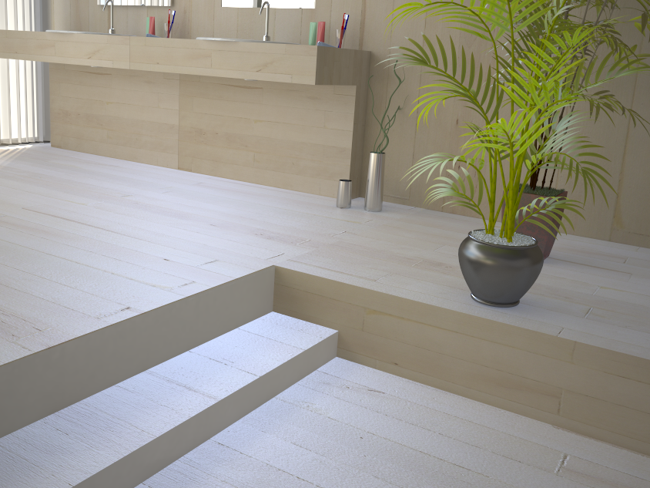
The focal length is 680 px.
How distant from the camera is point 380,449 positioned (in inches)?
70.4

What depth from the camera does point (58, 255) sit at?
2.33m

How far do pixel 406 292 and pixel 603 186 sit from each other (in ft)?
4.49

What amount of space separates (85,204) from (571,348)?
2189mm

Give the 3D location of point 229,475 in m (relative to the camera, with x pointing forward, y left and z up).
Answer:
(1.64, 0.23, -0.55)

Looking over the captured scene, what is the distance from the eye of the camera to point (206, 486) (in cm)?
159

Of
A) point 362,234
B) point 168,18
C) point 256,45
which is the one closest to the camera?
point 362,234

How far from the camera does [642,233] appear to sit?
301 centimetres

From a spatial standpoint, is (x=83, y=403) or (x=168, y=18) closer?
(x=83, y=403)

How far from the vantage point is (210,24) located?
401 centimetres

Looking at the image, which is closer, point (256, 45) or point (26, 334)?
point (26, 334)

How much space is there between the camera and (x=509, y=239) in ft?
6.76

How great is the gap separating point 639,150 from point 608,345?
1.40m

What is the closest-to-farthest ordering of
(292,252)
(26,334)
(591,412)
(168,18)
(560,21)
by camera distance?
(26,334), (591,412), (560,21), (292,252), (168,18)

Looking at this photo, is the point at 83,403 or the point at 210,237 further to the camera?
the point at 210,237

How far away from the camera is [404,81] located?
345 centimetres

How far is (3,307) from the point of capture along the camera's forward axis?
1.85 m

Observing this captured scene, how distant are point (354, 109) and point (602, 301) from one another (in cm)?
169

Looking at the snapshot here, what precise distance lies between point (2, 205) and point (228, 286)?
140 cm

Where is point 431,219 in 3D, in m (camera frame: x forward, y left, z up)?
(3.29, -0.51, 0.12)

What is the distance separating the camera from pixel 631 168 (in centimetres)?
298

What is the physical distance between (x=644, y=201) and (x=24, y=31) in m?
3.59

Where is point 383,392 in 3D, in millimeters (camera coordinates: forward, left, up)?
(2101, -177, -450)
